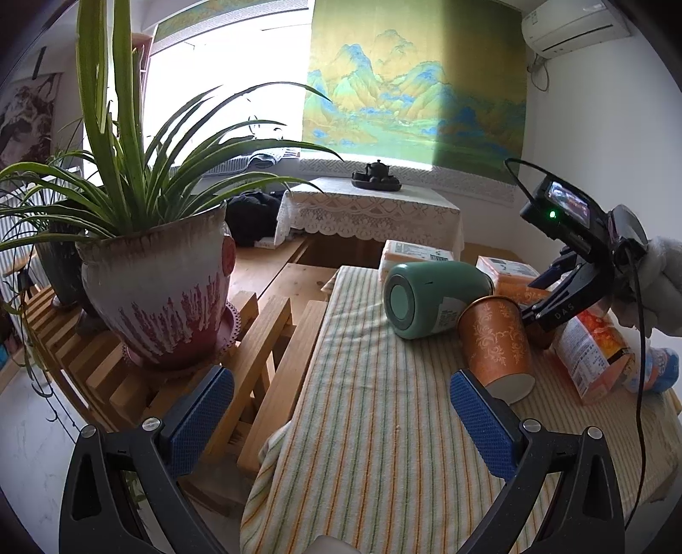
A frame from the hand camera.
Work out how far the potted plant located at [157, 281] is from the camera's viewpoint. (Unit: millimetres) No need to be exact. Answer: 155
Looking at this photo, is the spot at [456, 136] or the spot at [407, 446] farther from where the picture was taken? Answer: spot at [456, 136]
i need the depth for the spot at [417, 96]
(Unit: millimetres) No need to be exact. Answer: 1268
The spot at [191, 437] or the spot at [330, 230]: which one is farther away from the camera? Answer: spot at [330, 230]
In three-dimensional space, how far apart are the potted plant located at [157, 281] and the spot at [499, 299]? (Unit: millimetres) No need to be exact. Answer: 293
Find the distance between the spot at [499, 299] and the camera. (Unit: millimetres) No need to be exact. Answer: 222
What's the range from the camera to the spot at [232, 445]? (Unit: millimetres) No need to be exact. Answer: 185
